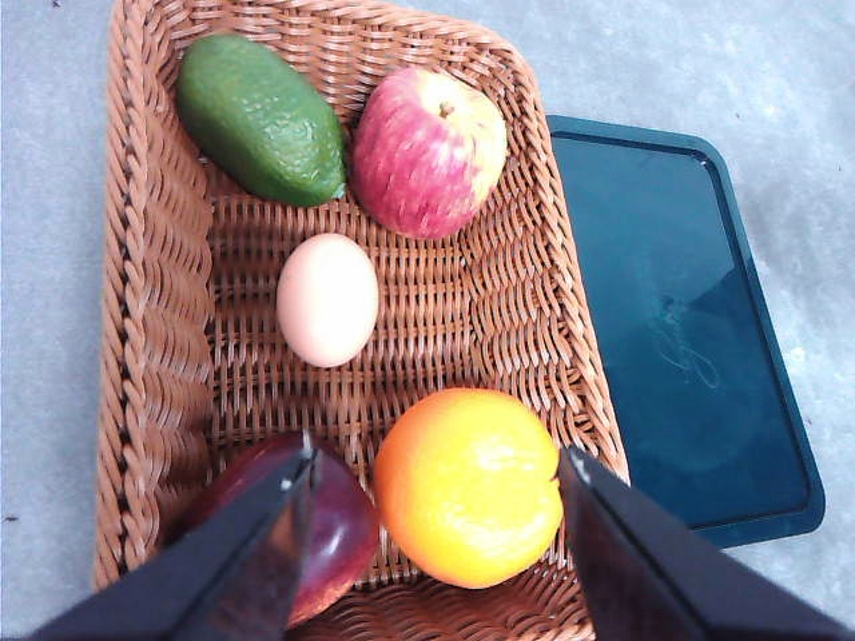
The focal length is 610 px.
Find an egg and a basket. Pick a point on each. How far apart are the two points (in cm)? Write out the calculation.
Egg: at (329, 298), depth ~ 25.0 cm
Basket: at (148, 334), depth ~ 21.2 cm
Offset across the image ~ 5.7 cm
Depth offset = 25.0 - 21.2 = 3.8 cm
Total distance = sqrt(offset across the image**2 + depth offset**2) = sqrt(5.7**2 + 3.8**2) = 6.9 cm
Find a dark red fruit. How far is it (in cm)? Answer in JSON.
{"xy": [334, 528], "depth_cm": 20.3}
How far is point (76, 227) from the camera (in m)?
0.271
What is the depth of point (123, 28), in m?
0.241
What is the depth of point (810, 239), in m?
0.465
